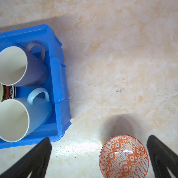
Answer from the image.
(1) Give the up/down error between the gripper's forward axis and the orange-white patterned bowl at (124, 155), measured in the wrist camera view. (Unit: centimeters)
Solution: Down: 20.8 centimeters.
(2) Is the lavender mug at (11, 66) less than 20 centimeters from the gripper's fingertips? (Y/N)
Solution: N.
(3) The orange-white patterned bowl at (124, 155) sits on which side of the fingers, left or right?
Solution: Right.
